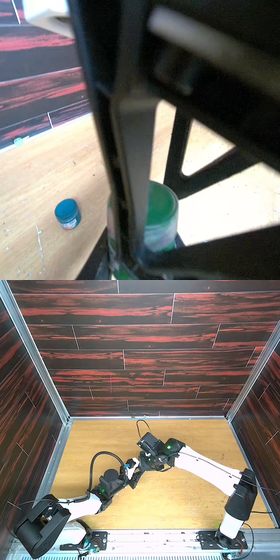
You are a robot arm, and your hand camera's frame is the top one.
Depth to the small blue-lidded jar at <67, 213>, please. Depth: 9.2 inches.
How far does the green paint jar at <160, 233> lie from the point of view of this shot? Maybe 2.7 inches.
Depth estimate for the pale green scrap at <18, 141>, please. Looks like 17.7 inches.
How much distance lies between the pale green scrap at <18, 141> and the small blue-lidded jar at <67, 213>, point to point? It's about 13.4 inches.
Depth of the point at <12, 213> minus depth of the point at <37, 258>? Roughly 2.1 inches farther from the camera.
Assess if the point at <102, 255> is at a larger distance from the camera than the point at <38, 127>. No.
Quick one: depth of the point at <39, 80>? Estimated at 17.3 inches.
